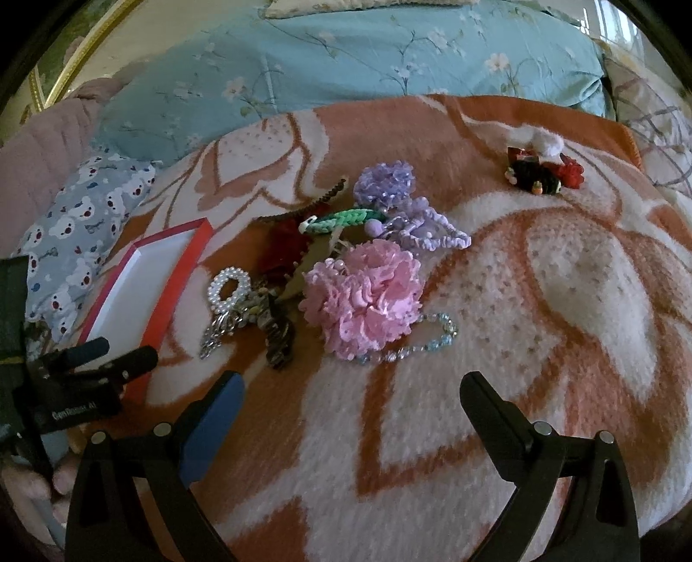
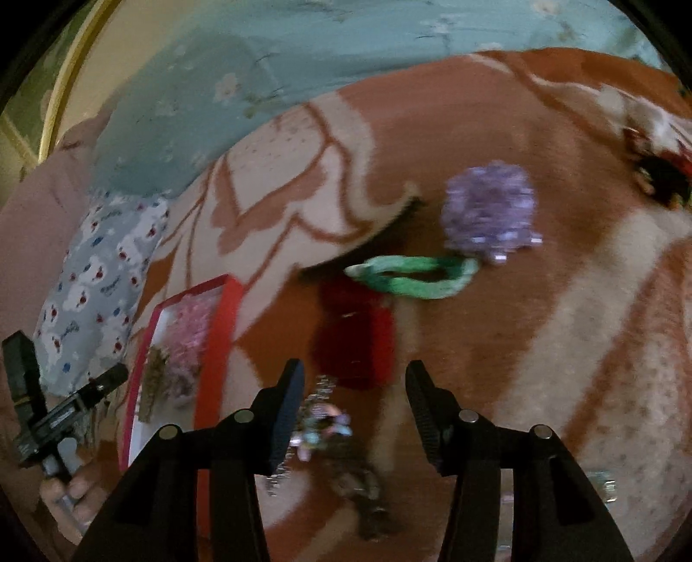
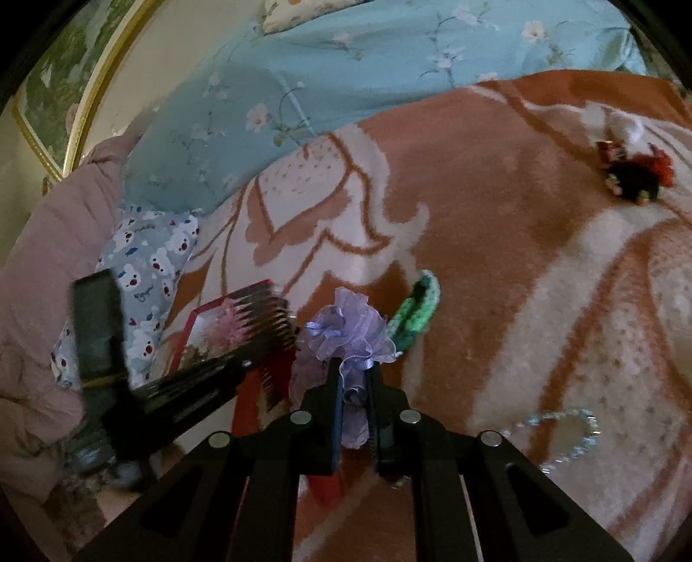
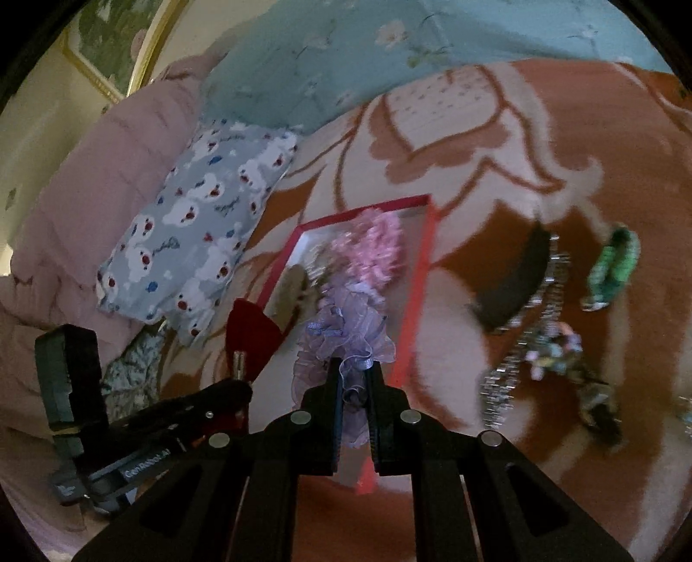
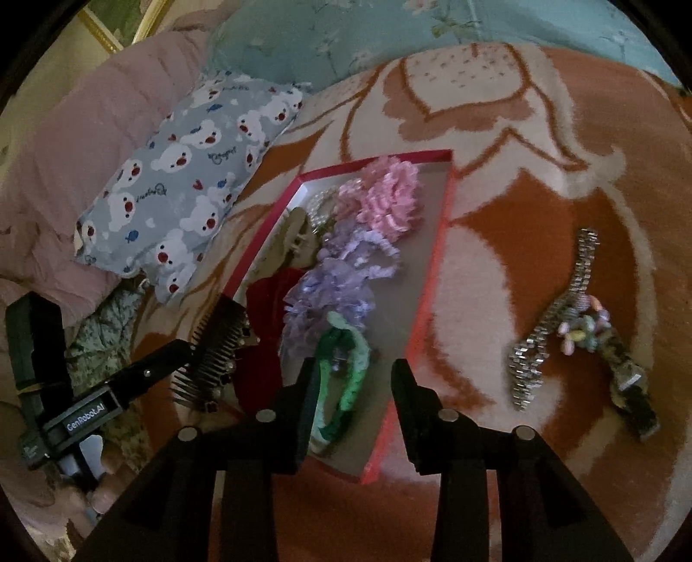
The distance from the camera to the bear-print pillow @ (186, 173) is 35.4 centimeters.
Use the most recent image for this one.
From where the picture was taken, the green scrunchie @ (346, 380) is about 16.8 centimeters away.
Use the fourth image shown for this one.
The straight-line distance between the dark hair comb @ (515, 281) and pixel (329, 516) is 25.1 centimeters.
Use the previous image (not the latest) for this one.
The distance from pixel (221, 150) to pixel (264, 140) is 10.5 centimeters.
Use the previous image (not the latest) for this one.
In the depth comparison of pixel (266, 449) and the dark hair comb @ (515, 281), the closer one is pixel (266, 449).
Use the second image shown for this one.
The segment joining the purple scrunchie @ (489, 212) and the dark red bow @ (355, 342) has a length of 12.9 centimeters.
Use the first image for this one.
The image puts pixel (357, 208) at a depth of 26.9 centimeters.
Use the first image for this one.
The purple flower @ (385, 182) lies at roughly 27.8 centimeters from the camera.
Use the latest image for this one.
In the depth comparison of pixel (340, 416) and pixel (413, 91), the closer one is pixel (340, 416).
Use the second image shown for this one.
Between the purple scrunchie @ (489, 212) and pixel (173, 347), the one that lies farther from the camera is pixel (173, 347).
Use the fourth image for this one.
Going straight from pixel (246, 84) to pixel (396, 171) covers 45.8 centimeters.
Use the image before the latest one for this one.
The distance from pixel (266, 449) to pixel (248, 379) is 13.2 centimeters.
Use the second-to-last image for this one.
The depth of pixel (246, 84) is 44.7 centimeters.
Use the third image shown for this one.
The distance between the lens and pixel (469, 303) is 20.7 centimeters.
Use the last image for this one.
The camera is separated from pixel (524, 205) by 19.0 centimeters.
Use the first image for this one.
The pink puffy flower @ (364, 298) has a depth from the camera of 16.5 centimeters.
